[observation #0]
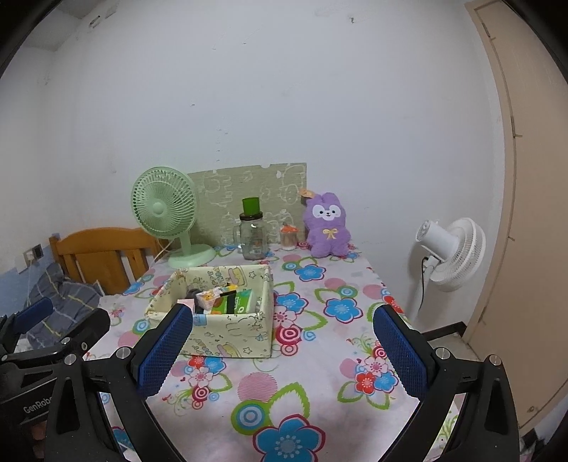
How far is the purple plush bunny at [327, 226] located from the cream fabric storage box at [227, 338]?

around 46.5 centimeters

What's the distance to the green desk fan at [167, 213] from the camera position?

around 54.0 centimeters

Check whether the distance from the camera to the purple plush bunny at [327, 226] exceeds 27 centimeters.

yep

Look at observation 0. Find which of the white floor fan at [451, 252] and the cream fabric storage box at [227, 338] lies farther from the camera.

the white floor fan

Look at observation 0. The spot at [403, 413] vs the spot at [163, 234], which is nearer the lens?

the spot at [403, 413]

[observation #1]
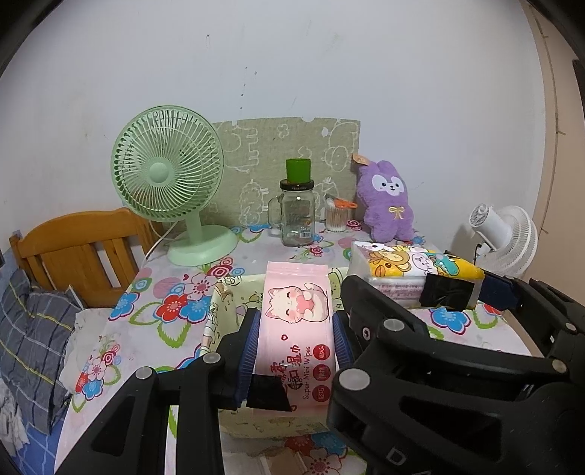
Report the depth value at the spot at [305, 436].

around 16.6 centimeters

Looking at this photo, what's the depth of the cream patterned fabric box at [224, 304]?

around 23.6 centimeters

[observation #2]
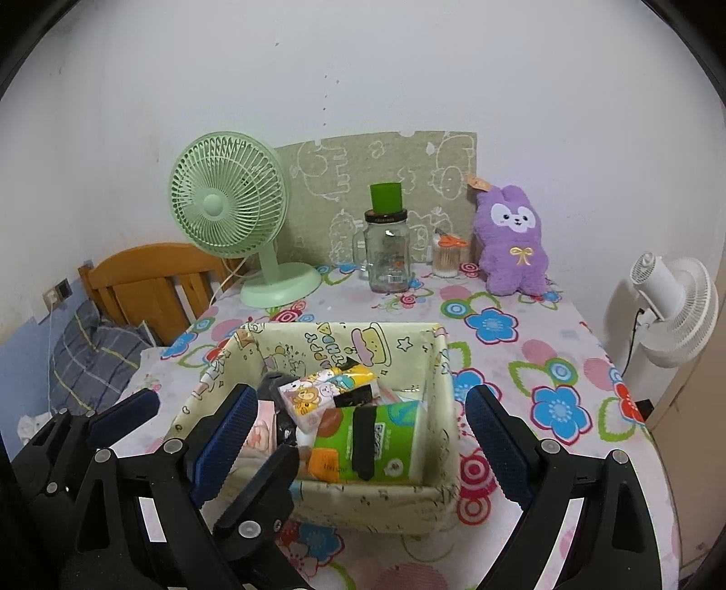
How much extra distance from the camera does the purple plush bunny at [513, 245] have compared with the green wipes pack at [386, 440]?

around 26.9 centimeters

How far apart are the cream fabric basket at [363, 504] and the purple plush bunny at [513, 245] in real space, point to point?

around 45.3 centimeters

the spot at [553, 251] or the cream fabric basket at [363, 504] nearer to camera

the cream fabric basket at [363, 504]

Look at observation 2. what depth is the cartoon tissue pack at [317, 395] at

around 20.2 centimeters

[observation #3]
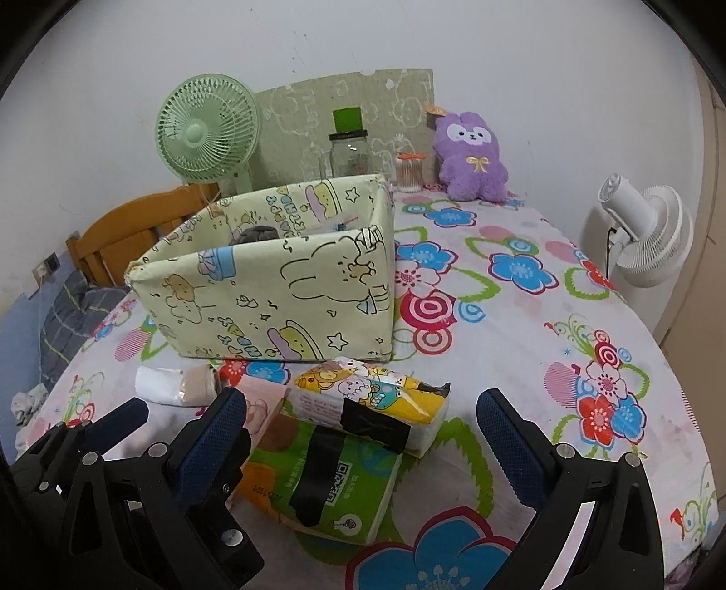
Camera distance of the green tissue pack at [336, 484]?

around 11.0 centimeters

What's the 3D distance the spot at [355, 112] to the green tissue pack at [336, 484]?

around 52.6 centimeters

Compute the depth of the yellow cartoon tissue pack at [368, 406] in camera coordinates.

around 12.1 centimeters

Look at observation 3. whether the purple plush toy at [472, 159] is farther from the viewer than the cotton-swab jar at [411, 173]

nope

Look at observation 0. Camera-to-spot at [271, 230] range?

around 79.7 centimeters

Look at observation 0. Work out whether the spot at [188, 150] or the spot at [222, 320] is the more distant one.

the spot at [188, 150]

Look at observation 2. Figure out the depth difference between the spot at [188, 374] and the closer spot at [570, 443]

around 15.2 centimeters

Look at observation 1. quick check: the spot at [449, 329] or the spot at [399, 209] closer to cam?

the spot at [449, 329]

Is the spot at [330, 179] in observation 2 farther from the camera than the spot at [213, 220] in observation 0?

nope

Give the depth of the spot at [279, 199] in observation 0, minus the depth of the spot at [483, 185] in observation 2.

28.4 centimeters

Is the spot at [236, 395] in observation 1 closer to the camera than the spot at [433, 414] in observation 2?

yep

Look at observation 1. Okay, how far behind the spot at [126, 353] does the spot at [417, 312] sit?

around 7.0 centimeters

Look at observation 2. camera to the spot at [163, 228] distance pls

around 64.2 centimeters

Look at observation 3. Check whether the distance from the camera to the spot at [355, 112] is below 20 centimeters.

nope

